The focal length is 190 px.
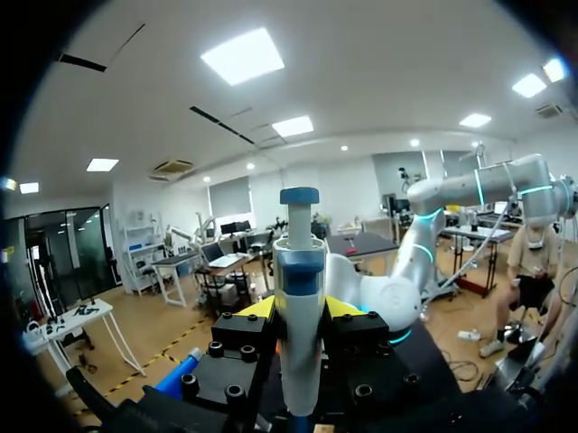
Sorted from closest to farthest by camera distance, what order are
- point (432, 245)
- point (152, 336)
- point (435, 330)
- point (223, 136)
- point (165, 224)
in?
point (432, 245), point (435, 330), point (152, 336), point (223, 136), point (165, 224)

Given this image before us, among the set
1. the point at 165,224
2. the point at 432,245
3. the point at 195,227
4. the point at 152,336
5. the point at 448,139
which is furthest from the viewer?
the point at 195,227

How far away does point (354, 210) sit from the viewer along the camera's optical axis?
508.1 centimetres

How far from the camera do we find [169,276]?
378.6 centimetres

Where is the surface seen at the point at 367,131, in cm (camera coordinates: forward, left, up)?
(331.1, -136.9, 187.6)

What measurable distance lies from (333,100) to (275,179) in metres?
3.513

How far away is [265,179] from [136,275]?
14.394ft

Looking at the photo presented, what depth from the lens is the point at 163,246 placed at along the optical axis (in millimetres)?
3963

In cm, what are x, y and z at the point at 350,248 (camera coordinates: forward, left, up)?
(195.4, -55.2, -24.1)

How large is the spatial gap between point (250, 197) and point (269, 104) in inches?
149.45

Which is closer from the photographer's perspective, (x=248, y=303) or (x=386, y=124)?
(x=248, y=303)

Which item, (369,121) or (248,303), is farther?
(369,121)

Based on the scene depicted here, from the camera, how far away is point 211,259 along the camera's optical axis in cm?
210.7

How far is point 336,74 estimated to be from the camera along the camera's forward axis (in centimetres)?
156.8

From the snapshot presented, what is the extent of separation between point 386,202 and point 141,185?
650.8 centimetres

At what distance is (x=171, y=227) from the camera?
7.453 feet

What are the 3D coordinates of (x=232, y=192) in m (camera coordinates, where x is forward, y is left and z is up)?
(5.765, 2.071, 1.043)

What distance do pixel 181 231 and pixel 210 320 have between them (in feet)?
4.307

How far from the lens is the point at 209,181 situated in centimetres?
525.1

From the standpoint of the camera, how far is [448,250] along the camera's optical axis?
314.4 cm

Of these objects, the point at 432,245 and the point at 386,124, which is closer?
the point at 432,245

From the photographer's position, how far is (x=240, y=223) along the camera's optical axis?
5.650 metres

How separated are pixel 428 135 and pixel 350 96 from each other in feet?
8.202
